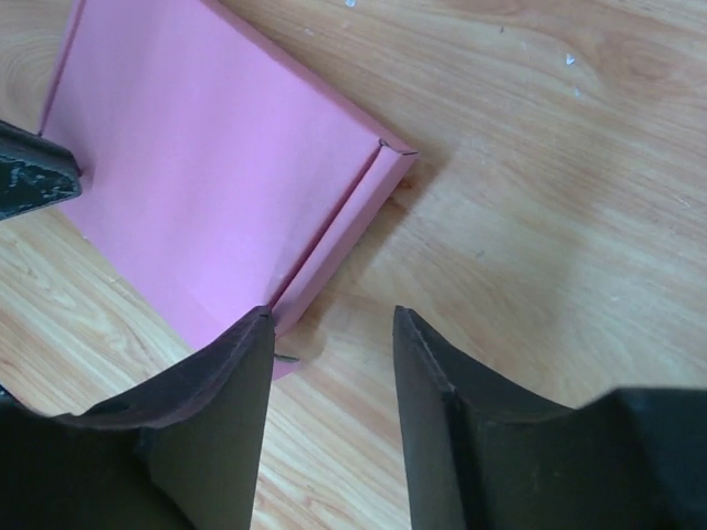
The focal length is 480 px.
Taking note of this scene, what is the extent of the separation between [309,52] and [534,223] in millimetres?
92

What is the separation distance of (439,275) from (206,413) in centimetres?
10.1

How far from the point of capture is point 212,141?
148mm

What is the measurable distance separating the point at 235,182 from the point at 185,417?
0.317 ft

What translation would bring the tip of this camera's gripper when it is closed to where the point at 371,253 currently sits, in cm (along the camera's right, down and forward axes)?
(1.9, -2.1, 1.4)

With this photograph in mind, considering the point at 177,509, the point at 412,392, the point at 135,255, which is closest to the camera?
the point at 177,509

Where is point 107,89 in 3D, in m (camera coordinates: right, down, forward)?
(-0.085, -0.061, 0.159)

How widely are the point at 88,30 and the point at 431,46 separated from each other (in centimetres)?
11.6

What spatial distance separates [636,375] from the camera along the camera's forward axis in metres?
0.14

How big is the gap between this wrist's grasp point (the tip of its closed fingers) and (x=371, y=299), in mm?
26

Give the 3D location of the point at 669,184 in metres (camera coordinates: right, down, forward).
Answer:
(0.084, -0.021, 0.128)

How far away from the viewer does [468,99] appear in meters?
0.14

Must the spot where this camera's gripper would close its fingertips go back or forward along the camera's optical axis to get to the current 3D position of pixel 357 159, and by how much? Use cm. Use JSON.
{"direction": "back", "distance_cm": 1.8}

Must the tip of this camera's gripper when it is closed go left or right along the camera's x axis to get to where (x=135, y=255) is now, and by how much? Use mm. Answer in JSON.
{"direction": "left", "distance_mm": 69}

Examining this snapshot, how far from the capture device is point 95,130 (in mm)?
166

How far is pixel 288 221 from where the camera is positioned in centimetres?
14.3

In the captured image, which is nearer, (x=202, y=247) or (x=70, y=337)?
(x=202, y=247)

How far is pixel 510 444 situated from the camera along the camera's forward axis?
0.05 m

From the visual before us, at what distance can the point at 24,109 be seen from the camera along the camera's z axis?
215 millimetres

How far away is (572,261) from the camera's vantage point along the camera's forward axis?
140 millimetres

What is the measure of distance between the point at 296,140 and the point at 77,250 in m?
0.14

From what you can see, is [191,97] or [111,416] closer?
[111,416]

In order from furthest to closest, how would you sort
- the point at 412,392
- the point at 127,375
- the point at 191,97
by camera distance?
1. the point at 127,375
2. the point at 191,97
3. the point at 412,392

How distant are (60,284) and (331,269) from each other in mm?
157

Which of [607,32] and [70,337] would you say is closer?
[607,32]

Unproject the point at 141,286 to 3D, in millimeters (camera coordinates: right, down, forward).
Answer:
(-80, 8, 176)

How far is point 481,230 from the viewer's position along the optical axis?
14.8 centimetres
